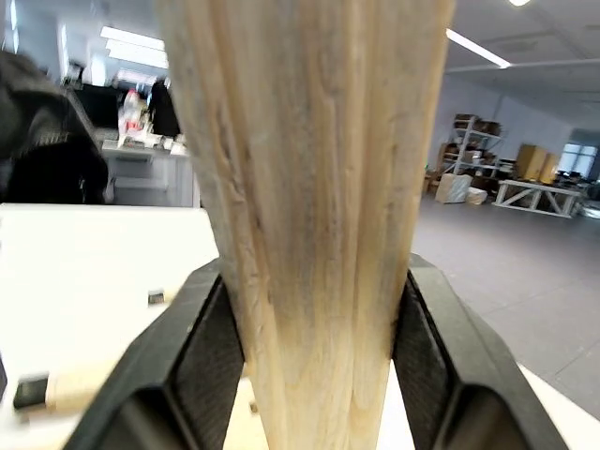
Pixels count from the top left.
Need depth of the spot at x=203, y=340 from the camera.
Close to 6.2 centimetres.
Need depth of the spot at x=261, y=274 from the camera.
Close to 6.7 centimetres.
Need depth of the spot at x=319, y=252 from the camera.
Close to 6.4 centimetres.
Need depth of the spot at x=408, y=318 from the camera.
Close to 7.0 centimetres.
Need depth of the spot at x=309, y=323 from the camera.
Close to 7.5 centimetres.
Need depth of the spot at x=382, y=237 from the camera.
Close to 6.3 centimetres.
